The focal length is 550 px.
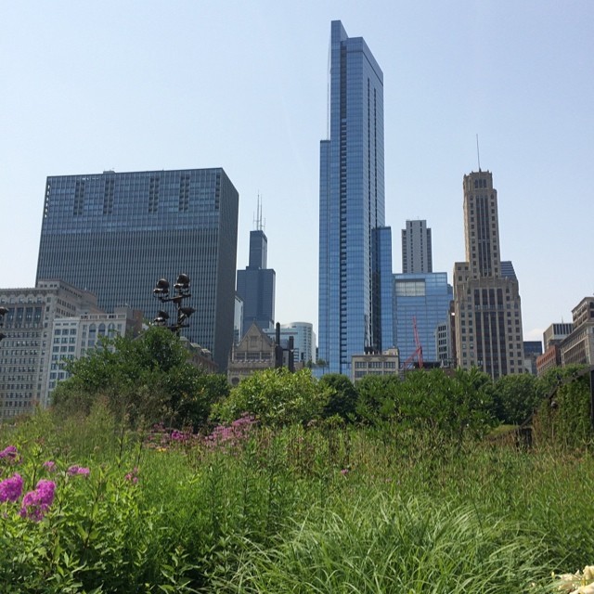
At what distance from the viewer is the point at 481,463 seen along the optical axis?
29.5 ft

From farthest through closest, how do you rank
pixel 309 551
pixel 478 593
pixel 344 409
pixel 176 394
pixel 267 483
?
pixel 344 409, pixel 176 394, pixel 267 483, pixel 309 551, pixel 478 593

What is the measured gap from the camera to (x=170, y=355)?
2698 centimetres

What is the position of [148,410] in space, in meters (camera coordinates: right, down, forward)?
(-5.57, 4.25, 20.58)

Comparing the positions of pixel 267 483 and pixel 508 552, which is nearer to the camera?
pixel 508 552

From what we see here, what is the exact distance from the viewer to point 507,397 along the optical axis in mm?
72688

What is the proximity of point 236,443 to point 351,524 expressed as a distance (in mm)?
5731

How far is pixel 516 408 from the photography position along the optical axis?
7188cm

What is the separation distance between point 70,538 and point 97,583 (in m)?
0.45

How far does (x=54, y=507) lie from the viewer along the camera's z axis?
4664 mm

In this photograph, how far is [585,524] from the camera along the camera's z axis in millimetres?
6125

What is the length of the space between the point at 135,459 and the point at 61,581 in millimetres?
4306

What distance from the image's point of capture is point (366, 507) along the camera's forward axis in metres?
6.75

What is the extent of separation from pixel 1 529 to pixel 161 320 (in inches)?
636

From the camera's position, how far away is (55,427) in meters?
12.3

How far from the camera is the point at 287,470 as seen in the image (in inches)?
330

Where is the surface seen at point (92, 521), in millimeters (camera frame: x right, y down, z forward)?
(-1766, 1934, 4750)

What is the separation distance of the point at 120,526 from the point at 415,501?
3.21 meters

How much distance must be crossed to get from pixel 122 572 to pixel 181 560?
2.05 ft

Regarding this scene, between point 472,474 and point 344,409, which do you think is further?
point 344,409

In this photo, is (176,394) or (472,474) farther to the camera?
(176,394)

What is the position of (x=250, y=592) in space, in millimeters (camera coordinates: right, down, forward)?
(-449, 2834, 5277)

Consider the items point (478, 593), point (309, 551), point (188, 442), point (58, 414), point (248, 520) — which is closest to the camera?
point (478, 593)
